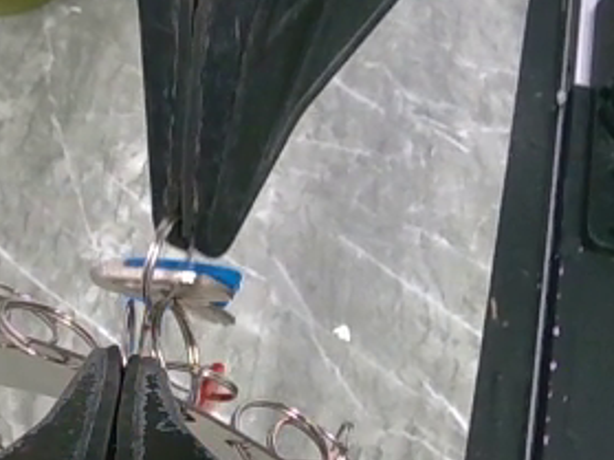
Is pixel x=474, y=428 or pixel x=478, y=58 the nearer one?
pixel x=474, y=428
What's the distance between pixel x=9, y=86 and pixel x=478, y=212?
approx. 11 in
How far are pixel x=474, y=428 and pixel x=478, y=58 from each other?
approx. 10 in
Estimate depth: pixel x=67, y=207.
approx. 18 in
